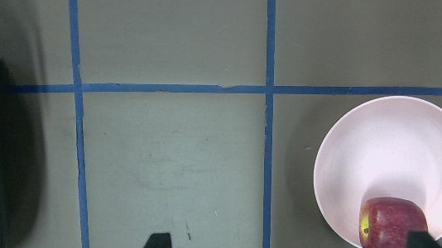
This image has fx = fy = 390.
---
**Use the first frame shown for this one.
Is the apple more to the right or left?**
Right

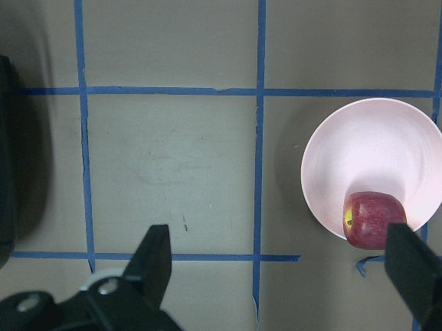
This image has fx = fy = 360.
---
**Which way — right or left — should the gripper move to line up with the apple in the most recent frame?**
Right

